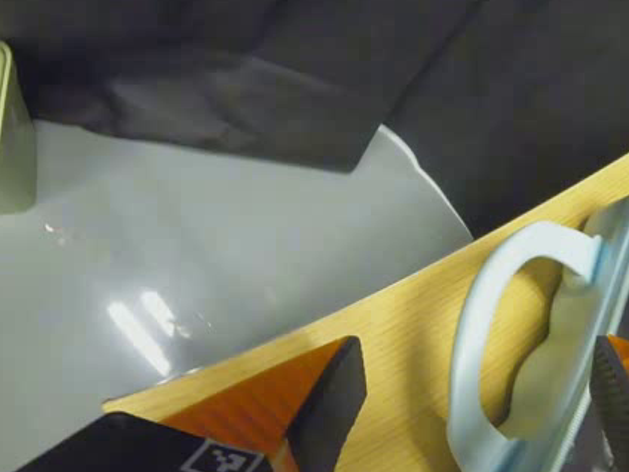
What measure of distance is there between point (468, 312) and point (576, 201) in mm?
172

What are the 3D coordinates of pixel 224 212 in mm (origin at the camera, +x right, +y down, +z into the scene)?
(-158, -39, 823)

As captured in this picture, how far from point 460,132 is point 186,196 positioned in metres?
0.548

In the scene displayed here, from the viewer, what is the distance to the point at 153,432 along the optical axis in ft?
0.308

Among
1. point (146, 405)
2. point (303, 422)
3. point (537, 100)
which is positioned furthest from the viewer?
point (537, 100)

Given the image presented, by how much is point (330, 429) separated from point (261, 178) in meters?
0.760

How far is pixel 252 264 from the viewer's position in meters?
0.820

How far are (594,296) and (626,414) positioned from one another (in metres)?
0.116

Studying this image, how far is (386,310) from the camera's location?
0.214m

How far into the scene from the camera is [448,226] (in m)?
0.971

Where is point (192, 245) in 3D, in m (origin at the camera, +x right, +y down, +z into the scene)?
(-0.210, 0.025, 0.794)

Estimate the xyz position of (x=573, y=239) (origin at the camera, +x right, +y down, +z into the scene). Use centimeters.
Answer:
(12.1, 0.5, 20.2)

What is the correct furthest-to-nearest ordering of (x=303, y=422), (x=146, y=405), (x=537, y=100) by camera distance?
(x=537, y=100), (x=146, y=405), (x=303, y=422)

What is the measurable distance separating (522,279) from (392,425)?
112 mm

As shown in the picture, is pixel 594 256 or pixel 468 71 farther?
pixel 468 71

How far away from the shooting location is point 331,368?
0.138 metres

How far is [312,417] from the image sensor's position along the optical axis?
0.115 m

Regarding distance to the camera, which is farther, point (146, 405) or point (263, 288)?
point (263, 288)

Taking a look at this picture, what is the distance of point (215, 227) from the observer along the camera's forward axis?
32.00 inches

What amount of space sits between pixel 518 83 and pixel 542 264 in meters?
0.617

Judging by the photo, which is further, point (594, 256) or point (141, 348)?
point (141, 348)

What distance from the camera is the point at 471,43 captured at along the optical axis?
0.755 meters

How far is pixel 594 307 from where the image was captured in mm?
186
